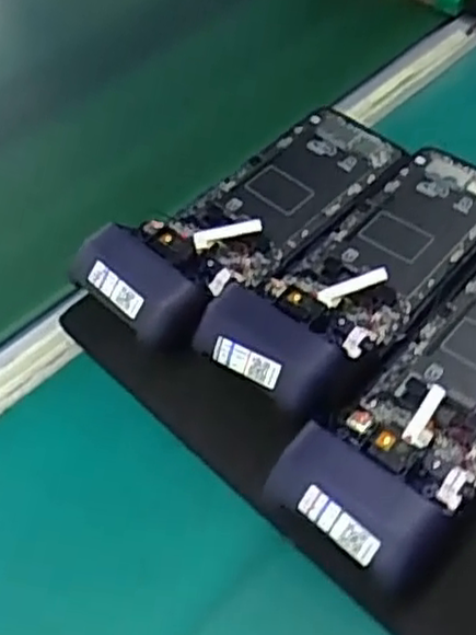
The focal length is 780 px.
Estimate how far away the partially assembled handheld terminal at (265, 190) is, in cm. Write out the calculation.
Opposite edges: (113, 312), (349, 117)
Actual span ~ 18.8 cm
Span in the image = sqrt((349 - 113)**2 + (312 - 117)**2) = 306 px
Depth = focal length * actual span / span in the image = 780 * 18.8 / 306 = 47.9 cm
